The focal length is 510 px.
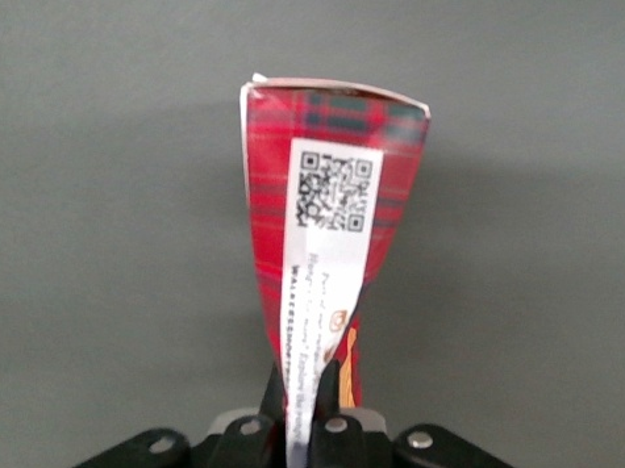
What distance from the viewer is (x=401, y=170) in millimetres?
110

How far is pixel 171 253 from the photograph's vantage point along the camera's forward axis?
0.24m

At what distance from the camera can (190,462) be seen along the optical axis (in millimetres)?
113

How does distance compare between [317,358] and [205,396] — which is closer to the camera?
[317,358]

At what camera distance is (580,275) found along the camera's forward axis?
10.11 inches

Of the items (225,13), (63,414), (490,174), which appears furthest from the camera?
(63,414)

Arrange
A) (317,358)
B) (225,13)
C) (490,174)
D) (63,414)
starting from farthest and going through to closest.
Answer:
1. (63,414)
2. (490,174)
3. (225,13)
4. (317,358)

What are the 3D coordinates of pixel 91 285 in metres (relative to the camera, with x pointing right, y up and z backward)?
(-0.105, -0.024, -0.248)

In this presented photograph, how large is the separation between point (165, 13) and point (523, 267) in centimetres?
20.6

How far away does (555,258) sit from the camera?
0.832 ft

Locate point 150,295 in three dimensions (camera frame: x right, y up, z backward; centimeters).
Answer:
(-7.7, -2.9, -25.1)

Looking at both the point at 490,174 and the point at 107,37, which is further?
the point at 490,174

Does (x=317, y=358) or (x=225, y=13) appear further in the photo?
(x=225, y=13)

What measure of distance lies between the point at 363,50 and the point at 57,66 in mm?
132

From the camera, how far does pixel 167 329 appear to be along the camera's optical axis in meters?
0.26

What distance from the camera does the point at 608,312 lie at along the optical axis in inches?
10.36

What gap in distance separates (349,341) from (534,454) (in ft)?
0.65

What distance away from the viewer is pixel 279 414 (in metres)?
0.13

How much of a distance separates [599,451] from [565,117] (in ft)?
0.63

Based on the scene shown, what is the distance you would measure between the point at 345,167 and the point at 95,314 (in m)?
0.19

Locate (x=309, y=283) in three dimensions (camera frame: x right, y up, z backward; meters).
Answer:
(0.000, -0.011, -0.112)

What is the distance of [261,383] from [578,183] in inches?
7.41

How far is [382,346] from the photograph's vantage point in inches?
10.35
